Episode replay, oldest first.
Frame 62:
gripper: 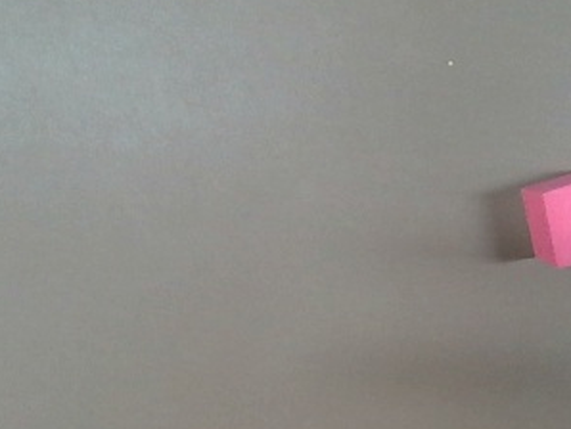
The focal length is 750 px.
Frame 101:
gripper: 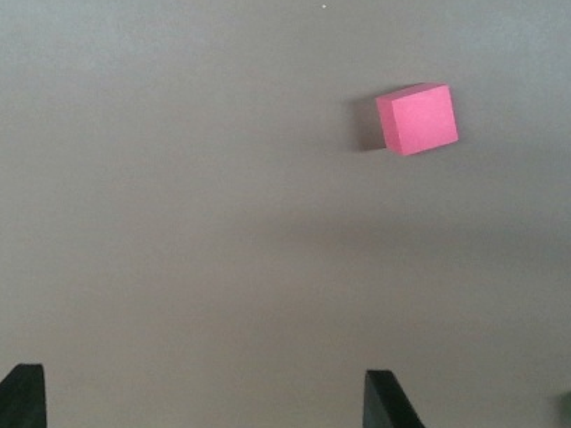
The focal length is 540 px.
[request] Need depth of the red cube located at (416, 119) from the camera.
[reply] About 56.1 centimeters
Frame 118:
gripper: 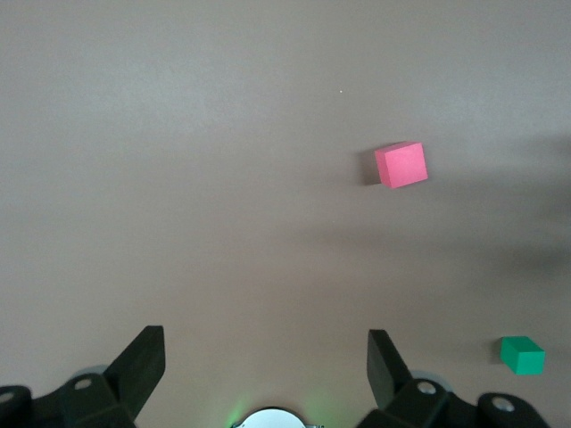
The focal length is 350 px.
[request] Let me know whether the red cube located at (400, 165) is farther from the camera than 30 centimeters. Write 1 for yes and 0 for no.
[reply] 1
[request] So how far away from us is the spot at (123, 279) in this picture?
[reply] About 64.8 centimeters
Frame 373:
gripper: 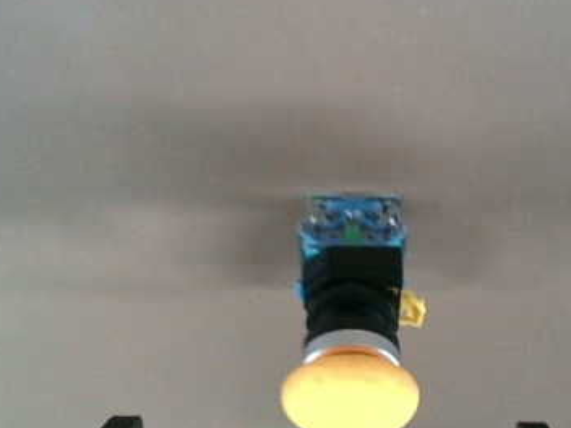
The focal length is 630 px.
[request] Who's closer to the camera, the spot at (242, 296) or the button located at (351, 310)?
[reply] The button located at (351, 310)
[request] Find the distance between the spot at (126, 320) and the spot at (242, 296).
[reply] About 5.3 centimeters
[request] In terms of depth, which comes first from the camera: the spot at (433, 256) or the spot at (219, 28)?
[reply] The spot at (219, 28)
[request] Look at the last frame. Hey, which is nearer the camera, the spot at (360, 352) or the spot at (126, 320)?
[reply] The spot at (360, 352)
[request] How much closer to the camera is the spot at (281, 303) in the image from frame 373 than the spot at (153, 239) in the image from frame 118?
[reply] 36.9 centimeters
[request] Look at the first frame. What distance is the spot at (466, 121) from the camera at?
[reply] About 60.1 centimeters
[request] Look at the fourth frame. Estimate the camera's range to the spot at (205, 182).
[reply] About 22.3 centimeters
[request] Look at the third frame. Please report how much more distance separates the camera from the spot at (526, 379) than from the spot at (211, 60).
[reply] About 15.2 centimeters
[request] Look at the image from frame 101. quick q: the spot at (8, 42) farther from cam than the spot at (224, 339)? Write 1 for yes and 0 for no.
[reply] 0
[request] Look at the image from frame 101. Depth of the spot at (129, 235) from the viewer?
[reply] About 62.6 centimeters
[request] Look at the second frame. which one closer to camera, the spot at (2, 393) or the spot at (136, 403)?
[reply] The spot at (2, 393)
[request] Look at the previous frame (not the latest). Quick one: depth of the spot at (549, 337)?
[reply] About 68.7 centimeters
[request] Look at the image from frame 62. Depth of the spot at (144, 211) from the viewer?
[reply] About 62.2 centimeters
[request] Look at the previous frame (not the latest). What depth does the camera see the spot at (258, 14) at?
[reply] About 54.2 centimeters
